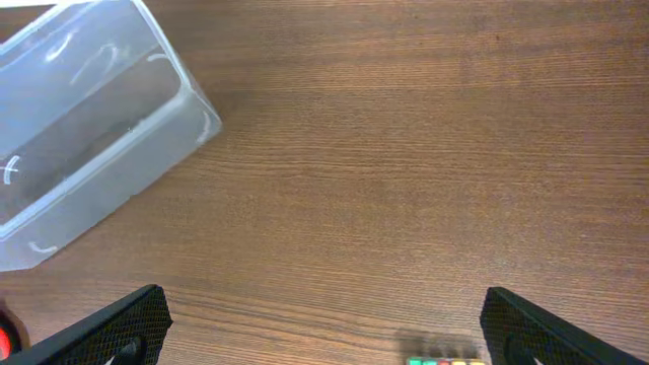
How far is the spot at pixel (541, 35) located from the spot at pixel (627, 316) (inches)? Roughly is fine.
about 11 inches
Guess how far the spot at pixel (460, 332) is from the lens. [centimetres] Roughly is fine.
about 31 centimetres
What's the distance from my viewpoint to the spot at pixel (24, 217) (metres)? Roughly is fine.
about 0.32 metres
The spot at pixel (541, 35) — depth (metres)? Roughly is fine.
about 0.36 metres
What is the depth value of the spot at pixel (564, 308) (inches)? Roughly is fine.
about 12 inches
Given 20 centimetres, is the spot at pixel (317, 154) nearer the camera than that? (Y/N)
N
